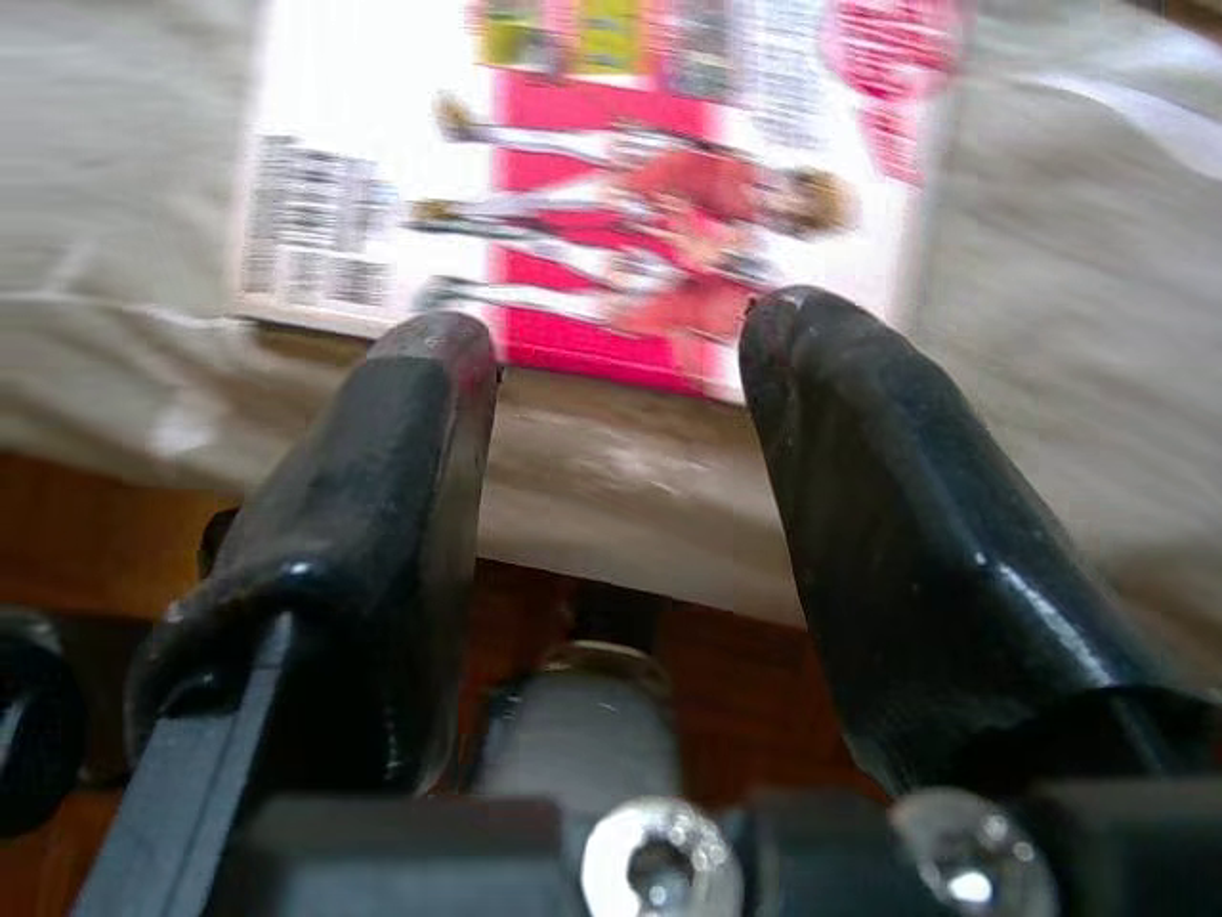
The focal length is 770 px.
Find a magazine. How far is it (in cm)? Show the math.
Position in the image: (611, 172)
Opposite edges: (235, 201), (923, 201)
Span in the image = 923 - 235 = 688 px
Actual span ≈ 21.4 cm
Distance from the camera = focal length × actual span / span in the image = 770 × 21.4 / 688 = 24.0 cm
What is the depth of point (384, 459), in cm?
6.1
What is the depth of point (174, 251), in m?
0.249
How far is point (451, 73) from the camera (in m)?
0.235
